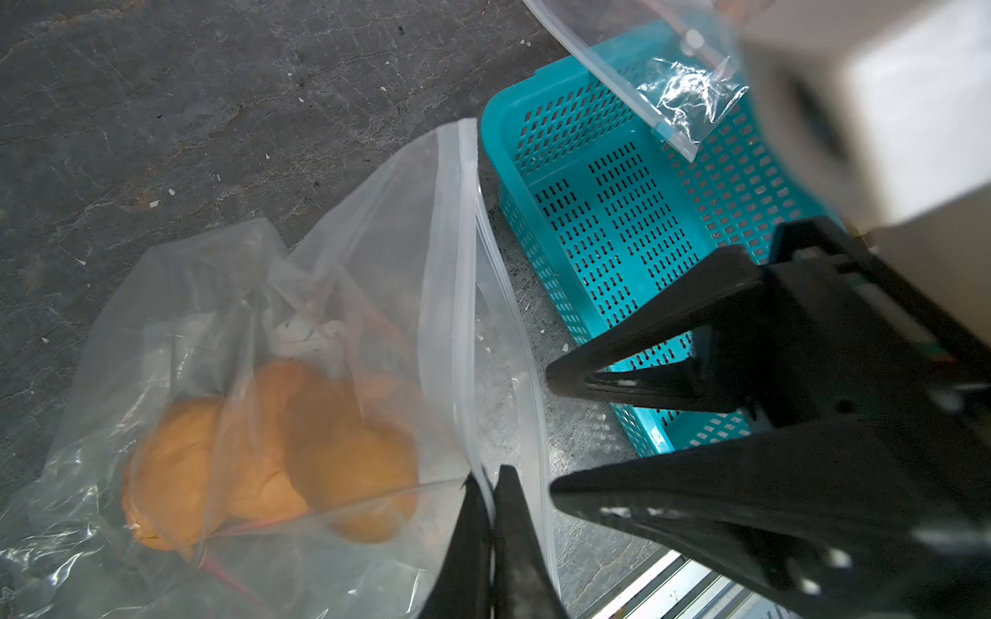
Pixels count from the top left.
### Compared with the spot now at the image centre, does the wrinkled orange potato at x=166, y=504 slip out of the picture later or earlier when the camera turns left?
Later.

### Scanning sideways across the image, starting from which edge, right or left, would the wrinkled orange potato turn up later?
Right.

